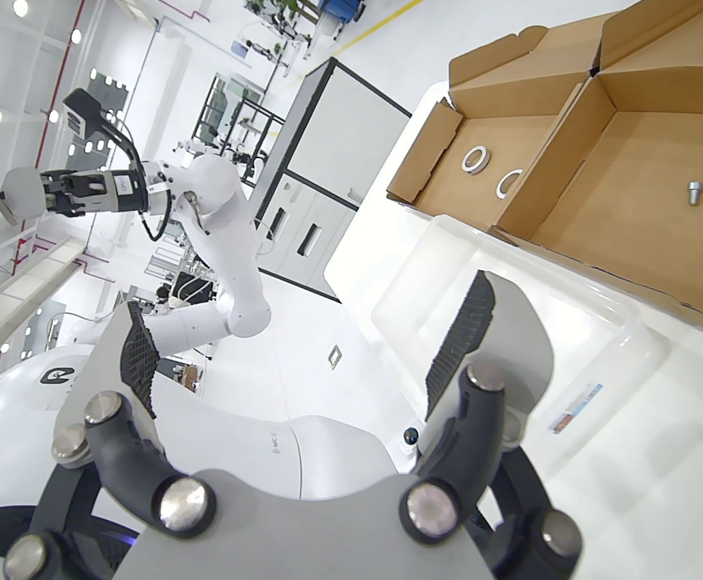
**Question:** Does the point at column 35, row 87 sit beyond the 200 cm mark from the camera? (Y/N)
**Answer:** Y

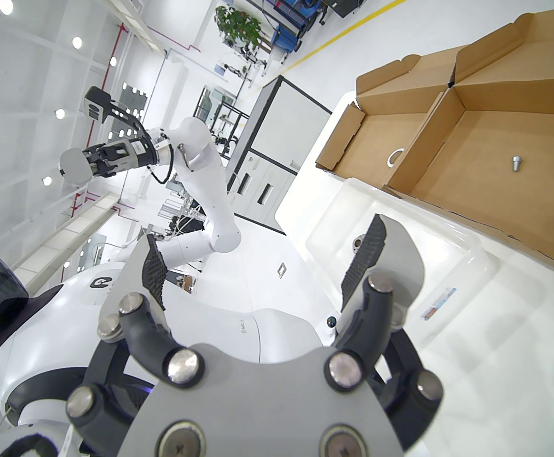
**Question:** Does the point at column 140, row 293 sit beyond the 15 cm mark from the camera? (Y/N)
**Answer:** N

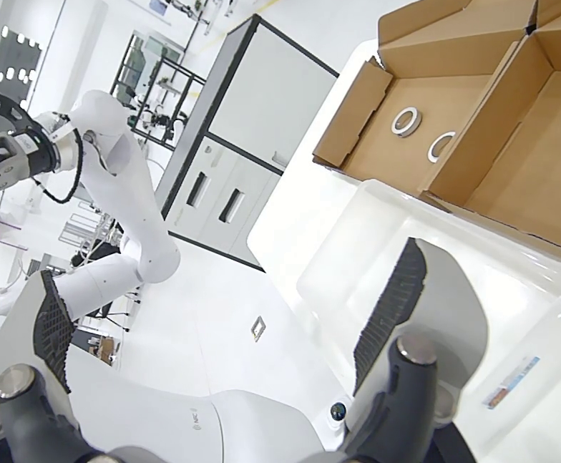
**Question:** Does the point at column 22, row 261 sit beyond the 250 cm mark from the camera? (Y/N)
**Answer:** Y

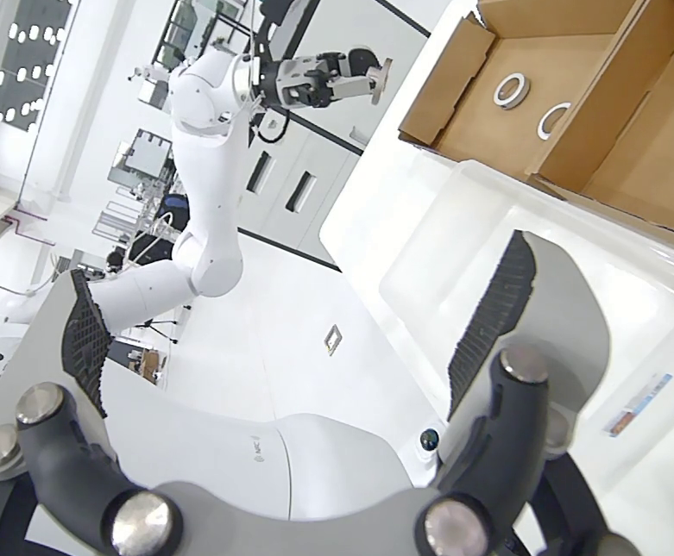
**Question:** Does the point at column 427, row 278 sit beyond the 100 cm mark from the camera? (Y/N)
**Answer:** N

